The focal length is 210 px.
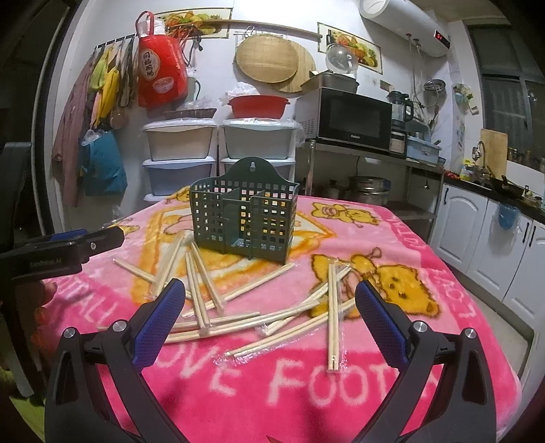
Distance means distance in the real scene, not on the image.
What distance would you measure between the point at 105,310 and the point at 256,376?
0.206 metres

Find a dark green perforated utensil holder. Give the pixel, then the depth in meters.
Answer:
(243, 218), 0.343 meters

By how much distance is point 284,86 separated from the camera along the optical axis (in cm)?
107.4

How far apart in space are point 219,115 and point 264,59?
45.9cm

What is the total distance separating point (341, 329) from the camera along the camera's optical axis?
0.677ft

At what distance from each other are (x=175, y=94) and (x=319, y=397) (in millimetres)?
1183

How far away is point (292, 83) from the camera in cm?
107.5

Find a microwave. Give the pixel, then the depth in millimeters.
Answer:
[351,119], 862 millimeters

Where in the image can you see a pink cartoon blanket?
[413,245]

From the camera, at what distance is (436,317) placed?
0.201m

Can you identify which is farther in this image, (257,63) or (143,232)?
(257,63)

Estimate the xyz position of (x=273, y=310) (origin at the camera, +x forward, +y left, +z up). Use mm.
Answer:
(238, -4, -104)

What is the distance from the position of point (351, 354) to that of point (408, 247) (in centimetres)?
34.0

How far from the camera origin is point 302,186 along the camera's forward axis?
1.250 m

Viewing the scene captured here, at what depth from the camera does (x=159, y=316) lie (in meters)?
0.079

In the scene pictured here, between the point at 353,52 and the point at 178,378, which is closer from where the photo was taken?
the point at 178,378

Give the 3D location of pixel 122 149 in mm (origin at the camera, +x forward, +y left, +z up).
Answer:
(968, 893, 448)

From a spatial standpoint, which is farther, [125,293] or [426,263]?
[426,263]

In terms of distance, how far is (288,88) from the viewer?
3.555 ft

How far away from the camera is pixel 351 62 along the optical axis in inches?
39.64
